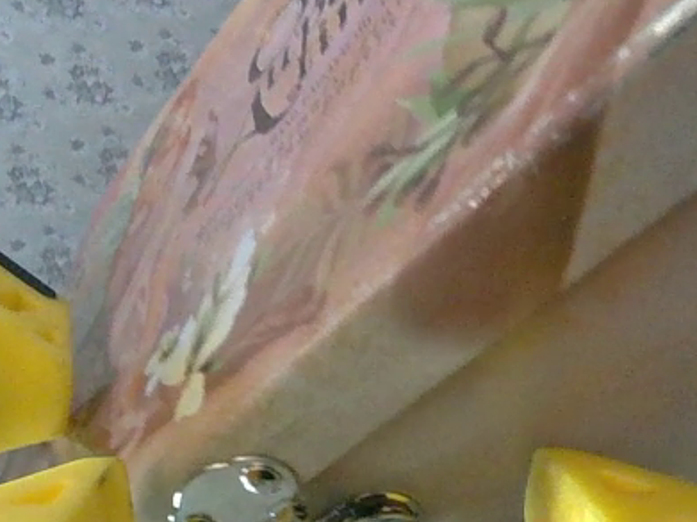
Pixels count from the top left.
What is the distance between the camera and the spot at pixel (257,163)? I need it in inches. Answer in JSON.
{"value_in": 5.1}
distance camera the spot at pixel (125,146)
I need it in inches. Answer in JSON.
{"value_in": 27.6}
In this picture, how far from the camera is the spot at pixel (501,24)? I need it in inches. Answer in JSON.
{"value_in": 3.0}
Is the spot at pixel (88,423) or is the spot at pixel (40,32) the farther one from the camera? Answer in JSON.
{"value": "spot at pixel (40,32)"}
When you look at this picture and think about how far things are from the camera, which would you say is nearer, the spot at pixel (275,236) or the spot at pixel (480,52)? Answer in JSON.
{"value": "spot at pixel (480,52)"}
